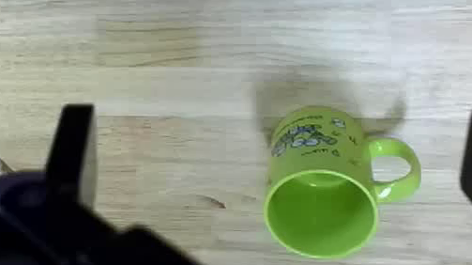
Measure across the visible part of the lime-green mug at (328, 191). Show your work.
True size ≈ 11.6 cm
Endpoints: (297, 252), (362, 127)
Size in the image = √((362 − 297)² + (252 − 127)²) = 141 px
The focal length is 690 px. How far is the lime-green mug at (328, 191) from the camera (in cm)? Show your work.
Distance = focal length × true size ÷ size in the image = 690 × 11.6 ÷ 141 = 56.8 cm
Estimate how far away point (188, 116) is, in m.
0.626
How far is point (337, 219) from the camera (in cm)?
57.0
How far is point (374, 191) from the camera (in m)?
0.521
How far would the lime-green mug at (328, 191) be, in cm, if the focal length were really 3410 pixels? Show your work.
Distance = focal length × true size ÷ size in the image = 3410 × 11.6 ÷ 141 = 280.5 cm
